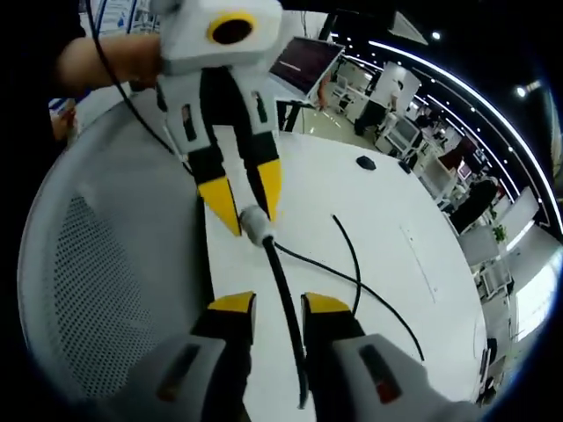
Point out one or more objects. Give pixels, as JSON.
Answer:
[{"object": "thin black cable", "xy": [281, 273]}]

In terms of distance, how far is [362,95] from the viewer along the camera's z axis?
314.0 centimetres

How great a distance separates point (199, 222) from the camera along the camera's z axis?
33.2 centimetres

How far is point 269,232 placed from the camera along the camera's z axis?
0.398ft

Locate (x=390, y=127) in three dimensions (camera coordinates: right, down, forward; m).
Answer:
(1.729, -1.366, 2.338)

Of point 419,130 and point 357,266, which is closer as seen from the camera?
point 357,266

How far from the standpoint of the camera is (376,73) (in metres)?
3.75

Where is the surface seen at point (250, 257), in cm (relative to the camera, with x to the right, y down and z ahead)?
(-5.3, 7.6, 31.1)

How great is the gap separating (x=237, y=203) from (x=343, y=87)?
436.9 centimetres

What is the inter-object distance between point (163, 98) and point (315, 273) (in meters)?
0.34

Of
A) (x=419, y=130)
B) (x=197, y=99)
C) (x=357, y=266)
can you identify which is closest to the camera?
(x=197, y=99)

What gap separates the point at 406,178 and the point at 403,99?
531.1 centimetres

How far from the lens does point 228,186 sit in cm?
11.8

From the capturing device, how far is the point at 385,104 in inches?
101.94

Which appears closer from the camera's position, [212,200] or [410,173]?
[212,200]

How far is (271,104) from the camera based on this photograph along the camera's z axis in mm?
123

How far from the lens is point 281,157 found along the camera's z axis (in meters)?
0.53

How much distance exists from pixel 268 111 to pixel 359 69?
20.216ft
